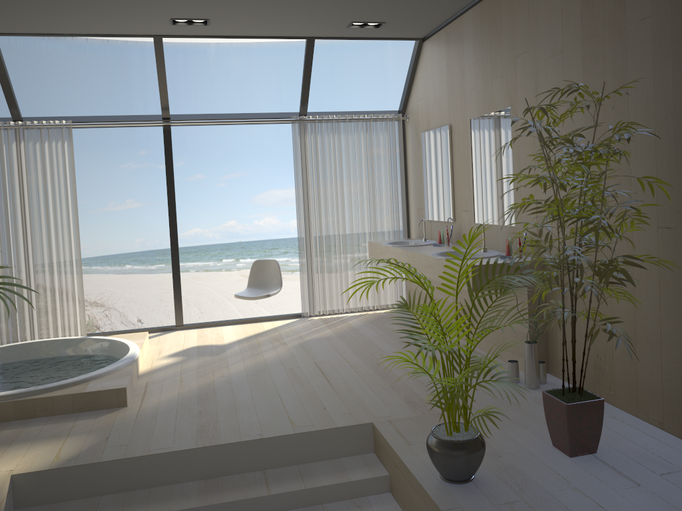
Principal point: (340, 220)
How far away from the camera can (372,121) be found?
6206mm

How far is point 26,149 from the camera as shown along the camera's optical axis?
544 centimetres

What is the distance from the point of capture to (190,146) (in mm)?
15827

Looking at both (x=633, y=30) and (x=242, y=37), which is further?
(x=242, y=37)

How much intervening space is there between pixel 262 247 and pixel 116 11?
39.5 ft

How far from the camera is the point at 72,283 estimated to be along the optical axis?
5.62m

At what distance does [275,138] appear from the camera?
16.2 metres

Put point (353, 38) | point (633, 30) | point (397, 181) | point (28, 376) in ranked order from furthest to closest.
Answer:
point (397, 181) > point (353, 38) > point (28, 376) > point (633, 30)

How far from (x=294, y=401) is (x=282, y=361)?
926 mm

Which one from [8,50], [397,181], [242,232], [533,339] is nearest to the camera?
[533,339]

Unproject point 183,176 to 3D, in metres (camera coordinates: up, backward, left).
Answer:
(1.17, -15.81, 4.22)

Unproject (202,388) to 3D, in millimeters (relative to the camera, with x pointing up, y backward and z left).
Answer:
(-1155, -4030, 945)

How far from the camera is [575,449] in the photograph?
8.99 ft

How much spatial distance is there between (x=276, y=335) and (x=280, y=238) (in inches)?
430

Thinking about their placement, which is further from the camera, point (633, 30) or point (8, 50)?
point (8, 50)

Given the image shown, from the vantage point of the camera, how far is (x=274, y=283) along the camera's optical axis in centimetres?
575

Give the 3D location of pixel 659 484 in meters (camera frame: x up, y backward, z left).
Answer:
(-1.11, -2.46, -1.33)

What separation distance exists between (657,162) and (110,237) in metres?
14.4

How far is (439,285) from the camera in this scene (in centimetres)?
540

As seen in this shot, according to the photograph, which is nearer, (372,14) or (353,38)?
(372,14)

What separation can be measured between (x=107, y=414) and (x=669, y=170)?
11.3ft

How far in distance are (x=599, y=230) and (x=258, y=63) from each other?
14.5 metres

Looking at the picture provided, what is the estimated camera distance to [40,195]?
216 inches
